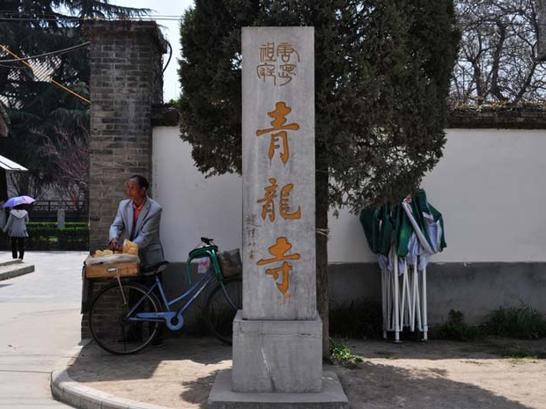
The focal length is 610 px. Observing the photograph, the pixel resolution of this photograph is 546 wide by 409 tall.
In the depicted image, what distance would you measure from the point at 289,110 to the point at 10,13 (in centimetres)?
2734

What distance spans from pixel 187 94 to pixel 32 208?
30.9m

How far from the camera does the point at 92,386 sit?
5584 mm

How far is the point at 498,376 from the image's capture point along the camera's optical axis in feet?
19.7

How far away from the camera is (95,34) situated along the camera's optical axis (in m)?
7.65

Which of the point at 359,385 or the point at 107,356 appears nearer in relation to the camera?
the point at 359,385

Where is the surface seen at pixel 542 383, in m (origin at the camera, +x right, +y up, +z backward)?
(2.51, -1.68, -5.70)

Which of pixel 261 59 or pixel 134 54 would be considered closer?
pixel 261 59

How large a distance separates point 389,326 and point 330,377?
219cm

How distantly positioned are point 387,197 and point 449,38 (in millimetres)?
1694

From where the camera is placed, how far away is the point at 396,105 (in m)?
5.77

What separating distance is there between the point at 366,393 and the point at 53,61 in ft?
93.3

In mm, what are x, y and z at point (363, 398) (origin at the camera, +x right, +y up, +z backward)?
(769, -1649, -5210)

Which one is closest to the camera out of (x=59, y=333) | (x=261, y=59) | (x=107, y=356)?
(x=261, y=59)

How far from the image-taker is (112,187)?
762 centimetres

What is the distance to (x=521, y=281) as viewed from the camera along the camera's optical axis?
8.06 metres

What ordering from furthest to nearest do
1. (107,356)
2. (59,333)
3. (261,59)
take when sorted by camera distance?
(59,333) → (107,356) → (261,59)

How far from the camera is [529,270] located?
8.07 metres

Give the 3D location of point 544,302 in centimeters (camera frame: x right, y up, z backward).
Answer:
(359, -129, -808)

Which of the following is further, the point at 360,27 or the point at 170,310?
the point at 170,310

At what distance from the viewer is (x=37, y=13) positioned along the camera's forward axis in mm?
29300

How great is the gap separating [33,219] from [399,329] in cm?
2995

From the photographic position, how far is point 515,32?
2131 centimetres
